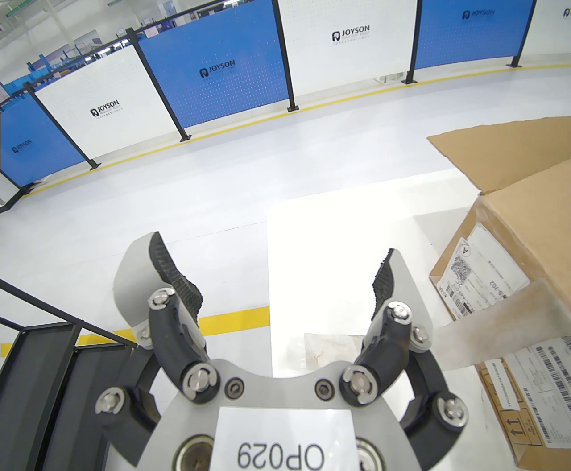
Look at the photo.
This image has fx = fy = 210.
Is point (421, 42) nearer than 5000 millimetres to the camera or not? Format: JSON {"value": true}
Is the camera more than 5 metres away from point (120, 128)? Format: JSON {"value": false}
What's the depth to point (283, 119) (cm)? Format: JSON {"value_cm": 245.6}
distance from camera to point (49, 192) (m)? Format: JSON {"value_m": 2.643}
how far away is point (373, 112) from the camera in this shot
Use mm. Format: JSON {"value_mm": 2128}
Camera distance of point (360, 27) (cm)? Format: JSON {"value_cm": 206.7}
